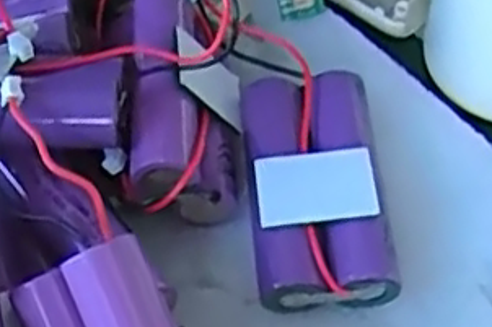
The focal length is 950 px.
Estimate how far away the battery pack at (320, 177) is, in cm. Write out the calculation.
Edge pixels: (325, 71), (347, 306)
True size: about 6.4 cm
Size in pixels = sqrt((347 - 325)^2 + (306 - 71)^2) = 236 px
Distance = focal length * true size / size in pixels = 950 * 6.4 / 236 = 25.8 cm
